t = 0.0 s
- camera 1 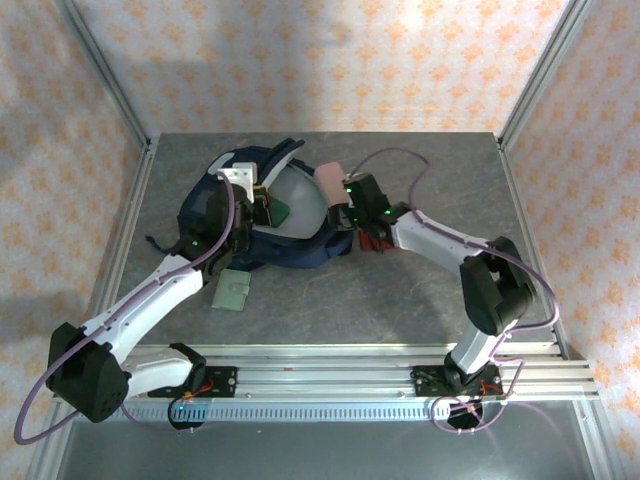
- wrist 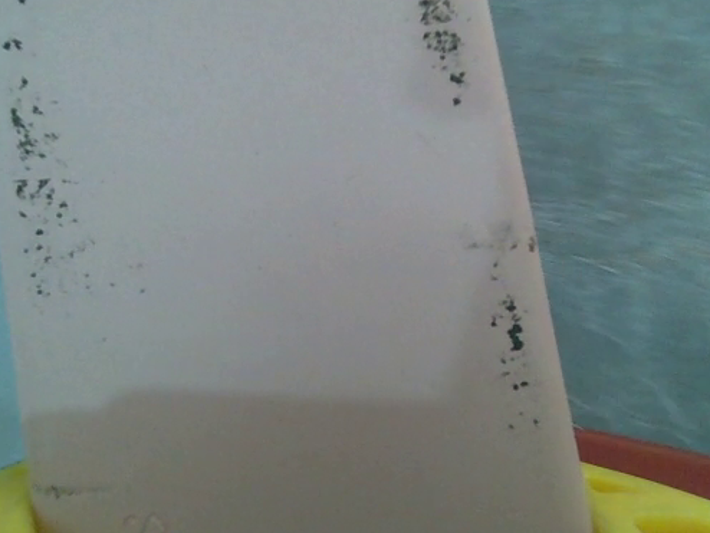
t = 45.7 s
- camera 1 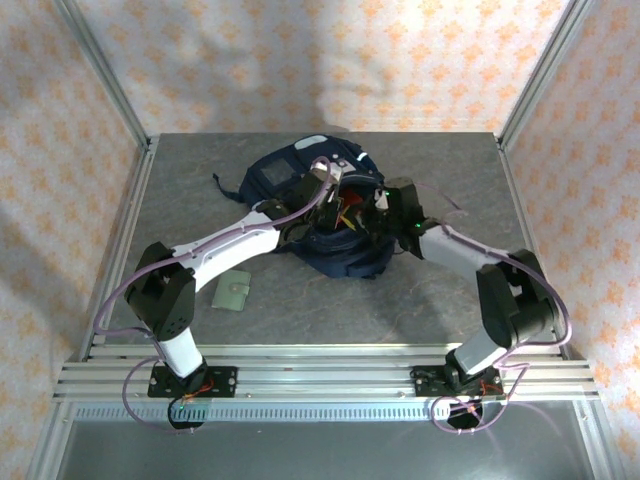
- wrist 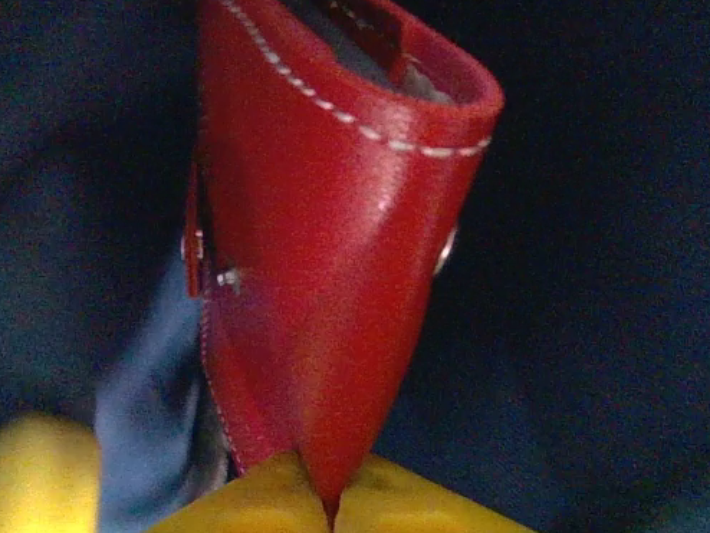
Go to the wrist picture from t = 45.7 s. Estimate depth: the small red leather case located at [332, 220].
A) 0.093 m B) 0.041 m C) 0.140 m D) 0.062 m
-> D
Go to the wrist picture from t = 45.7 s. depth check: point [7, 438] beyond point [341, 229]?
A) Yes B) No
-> A
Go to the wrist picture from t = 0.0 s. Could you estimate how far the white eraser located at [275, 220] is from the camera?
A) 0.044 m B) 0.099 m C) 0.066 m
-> C
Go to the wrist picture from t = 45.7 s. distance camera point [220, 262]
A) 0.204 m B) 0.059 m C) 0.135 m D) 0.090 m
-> D
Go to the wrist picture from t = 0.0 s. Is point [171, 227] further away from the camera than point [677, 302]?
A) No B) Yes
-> A
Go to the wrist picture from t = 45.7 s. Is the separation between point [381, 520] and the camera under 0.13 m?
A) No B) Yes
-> B
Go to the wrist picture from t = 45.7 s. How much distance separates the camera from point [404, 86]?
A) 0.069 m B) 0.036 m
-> A
